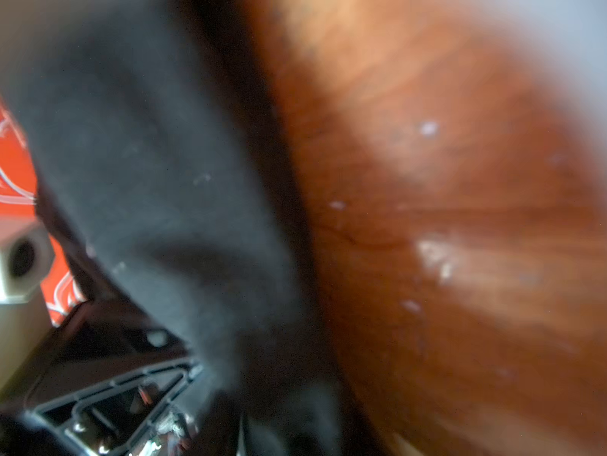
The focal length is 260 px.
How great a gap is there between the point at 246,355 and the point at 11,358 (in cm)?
14.4

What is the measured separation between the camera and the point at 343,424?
0.213 ft

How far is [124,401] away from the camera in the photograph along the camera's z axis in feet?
0.460

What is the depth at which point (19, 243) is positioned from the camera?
0.370ft

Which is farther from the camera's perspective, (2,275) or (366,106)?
(2,275)

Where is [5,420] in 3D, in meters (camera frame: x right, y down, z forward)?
(-0.146, 0.088, 0.113)

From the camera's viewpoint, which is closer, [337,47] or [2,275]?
[337,47]

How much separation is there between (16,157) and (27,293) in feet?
2.087

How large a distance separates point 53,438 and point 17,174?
0.650 m

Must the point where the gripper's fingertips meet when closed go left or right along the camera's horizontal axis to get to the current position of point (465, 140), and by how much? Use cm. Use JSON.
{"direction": "right", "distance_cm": 3.3}

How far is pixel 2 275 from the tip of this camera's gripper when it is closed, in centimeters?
13.4

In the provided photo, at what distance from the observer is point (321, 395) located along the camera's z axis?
0.239ft

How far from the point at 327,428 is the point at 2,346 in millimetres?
163

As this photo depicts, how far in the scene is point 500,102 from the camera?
38 mm

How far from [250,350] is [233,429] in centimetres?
1.8

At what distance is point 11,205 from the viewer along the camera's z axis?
49.3 centimetres

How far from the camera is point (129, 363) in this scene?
0.135 m

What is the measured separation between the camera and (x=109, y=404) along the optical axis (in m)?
0.136

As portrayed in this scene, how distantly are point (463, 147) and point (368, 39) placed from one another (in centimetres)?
2.2

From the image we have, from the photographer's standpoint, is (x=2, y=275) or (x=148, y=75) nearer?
(x=148, y=75)

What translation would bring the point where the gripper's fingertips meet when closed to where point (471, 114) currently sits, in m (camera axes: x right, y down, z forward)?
(0.032, -0.065, -0.055)

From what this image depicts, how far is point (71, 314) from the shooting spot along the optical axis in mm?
141

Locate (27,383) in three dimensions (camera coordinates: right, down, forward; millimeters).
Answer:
(-143, 75, 121)

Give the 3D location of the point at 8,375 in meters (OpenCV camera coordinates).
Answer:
(-0.151, 0.070, 0.118)
